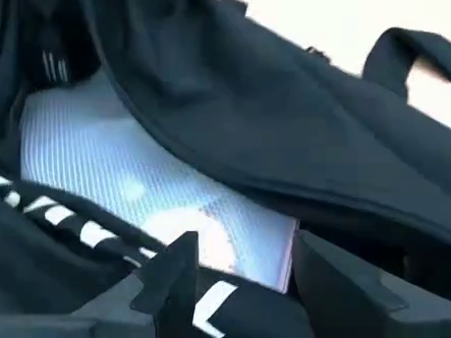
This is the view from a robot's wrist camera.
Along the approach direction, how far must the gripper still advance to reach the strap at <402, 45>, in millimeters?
314
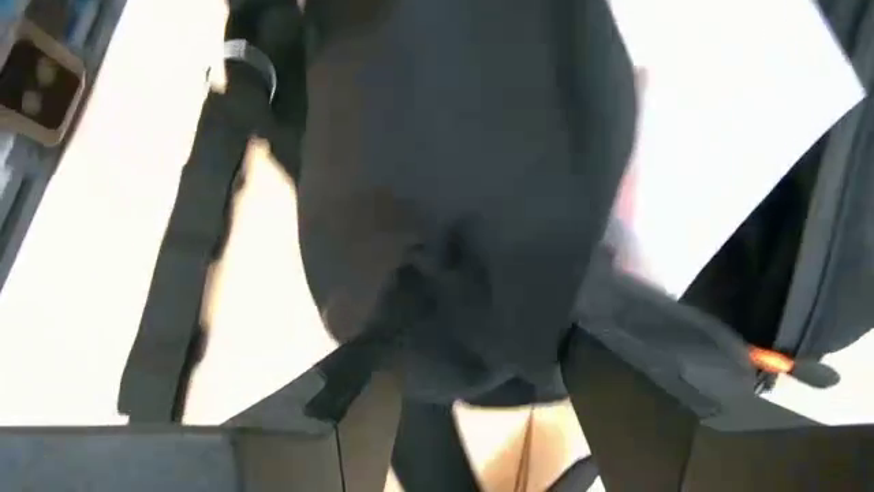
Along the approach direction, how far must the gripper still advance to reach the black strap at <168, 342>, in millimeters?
109
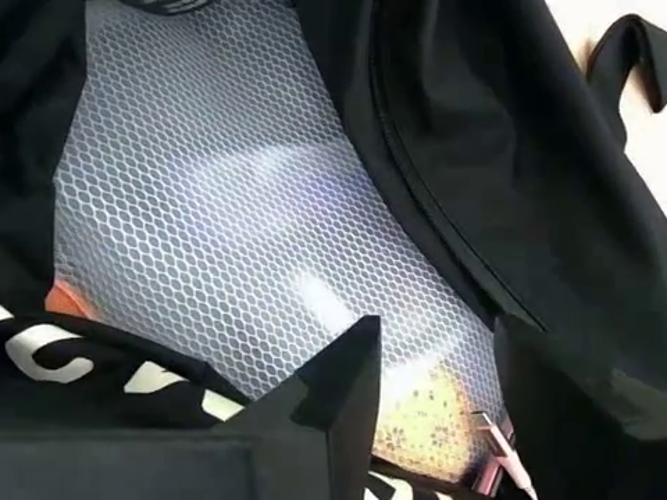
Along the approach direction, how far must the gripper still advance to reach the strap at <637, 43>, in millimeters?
304
